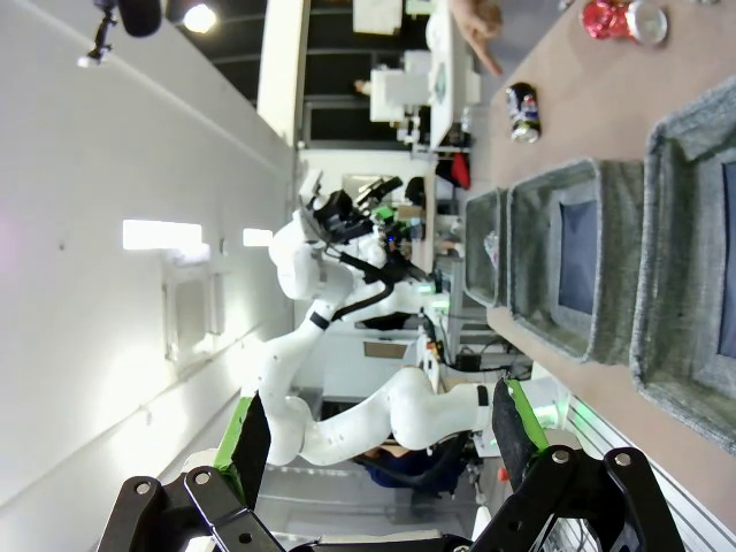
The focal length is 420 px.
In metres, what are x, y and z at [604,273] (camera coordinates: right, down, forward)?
(0.237, -0.014, 0.372)

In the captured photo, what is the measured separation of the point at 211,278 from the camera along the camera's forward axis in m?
3.35

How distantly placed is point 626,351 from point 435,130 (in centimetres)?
195.8

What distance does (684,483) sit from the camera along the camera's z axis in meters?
0.28

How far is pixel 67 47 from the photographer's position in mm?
1452

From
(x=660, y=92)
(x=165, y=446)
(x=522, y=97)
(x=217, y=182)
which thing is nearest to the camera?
(x=660, y=92)

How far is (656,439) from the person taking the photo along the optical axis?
0.34 m

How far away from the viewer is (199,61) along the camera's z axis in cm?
274.5

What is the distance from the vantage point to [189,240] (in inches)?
116.78

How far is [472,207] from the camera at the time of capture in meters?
0.97

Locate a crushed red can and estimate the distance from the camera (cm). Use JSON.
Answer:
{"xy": [608, 17], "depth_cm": 34.0}

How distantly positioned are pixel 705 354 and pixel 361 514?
13.971 ft

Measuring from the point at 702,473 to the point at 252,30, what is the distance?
21.454ft

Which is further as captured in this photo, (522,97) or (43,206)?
(43,206)

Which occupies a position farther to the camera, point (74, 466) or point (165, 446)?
point (165, 446)

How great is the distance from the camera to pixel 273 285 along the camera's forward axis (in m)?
4.85

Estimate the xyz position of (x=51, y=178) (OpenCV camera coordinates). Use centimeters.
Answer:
(-148.9, -51.5, 155.8)

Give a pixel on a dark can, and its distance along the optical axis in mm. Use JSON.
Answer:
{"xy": [523, 112], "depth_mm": 701}

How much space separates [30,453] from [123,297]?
1097 mm
